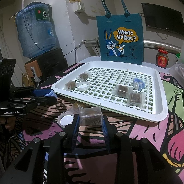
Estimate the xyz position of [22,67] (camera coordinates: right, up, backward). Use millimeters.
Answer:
(-1464, 537, -1361)

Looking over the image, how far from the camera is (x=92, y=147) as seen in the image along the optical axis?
0.129 m

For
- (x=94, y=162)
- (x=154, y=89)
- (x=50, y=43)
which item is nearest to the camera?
(x=94, y=162)

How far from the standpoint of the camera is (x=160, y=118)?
11.1 cm

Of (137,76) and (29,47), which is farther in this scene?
(29,47)

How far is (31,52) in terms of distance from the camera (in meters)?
0.407

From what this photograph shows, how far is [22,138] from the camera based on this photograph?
145 millimetres

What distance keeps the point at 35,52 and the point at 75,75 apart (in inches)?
13.81

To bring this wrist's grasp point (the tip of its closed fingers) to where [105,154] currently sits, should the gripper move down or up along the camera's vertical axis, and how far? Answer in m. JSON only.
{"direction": "down", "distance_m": 0.061}

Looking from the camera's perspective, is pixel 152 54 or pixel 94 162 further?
pixel 152 54

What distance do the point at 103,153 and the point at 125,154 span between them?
8.8 cm

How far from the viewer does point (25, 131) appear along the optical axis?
162 mm

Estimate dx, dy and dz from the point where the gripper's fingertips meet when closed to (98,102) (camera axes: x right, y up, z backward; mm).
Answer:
(15, 21, -39)

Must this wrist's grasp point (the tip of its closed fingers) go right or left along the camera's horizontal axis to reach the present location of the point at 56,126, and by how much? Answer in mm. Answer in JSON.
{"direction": "left", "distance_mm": 79}

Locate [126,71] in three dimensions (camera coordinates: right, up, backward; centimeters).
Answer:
(14.0, 8.5, -32.6)

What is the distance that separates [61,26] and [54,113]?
616mm

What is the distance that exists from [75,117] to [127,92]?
13.8 centimetres

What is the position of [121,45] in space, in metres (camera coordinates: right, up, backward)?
(0.164, 0.261, -0.424)

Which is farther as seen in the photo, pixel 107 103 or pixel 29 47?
pixel 29 47

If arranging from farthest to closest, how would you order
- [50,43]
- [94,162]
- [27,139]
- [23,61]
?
[23,61] → [50,43] → [27,139] → [94,162]

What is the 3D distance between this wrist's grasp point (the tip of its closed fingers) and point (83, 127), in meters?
0.053

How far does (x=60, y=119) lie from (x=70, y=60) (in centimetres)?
54.9

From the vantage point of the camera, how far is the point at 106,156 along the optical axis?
112mm

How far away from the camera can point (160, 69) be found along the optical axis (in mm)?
346

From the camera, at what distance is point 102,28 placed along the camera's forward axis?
1.337 feet

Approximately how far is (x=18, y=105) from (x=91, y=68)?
0.342 m

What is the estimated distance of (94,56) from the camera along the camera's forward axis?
2.095ft
